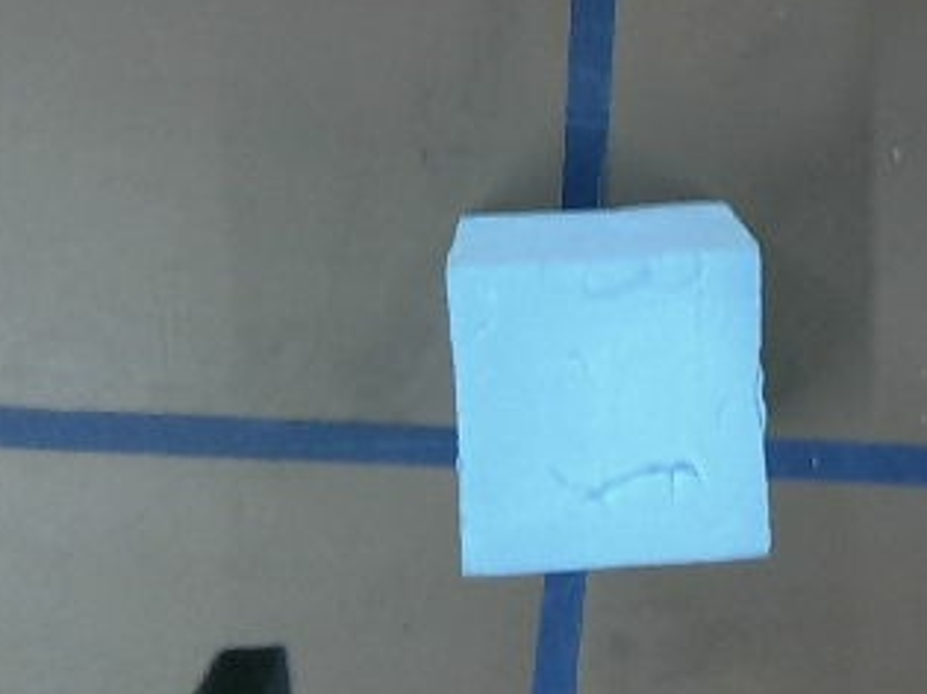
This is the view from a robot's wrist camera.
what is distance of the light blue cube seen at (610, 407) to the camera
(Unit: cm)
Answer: The light blue cube seen at (610, 407) sits about 25.7 cm away.
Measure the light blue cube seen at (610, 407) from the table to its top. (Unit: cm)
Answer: It stands 6.0 cm high.
